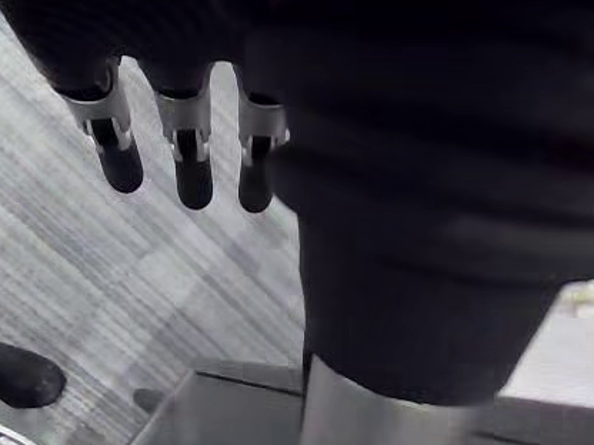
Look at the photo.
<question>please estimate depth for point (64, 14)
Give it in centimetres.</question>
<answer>6.4</answer>
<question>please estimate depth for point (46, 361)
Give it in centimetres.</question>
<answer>50.4</answer>
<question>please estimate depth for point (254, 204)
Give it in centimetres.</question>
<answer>17.1</answer>
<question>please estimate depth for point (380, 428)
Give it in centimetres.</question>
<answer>6.3</answer>
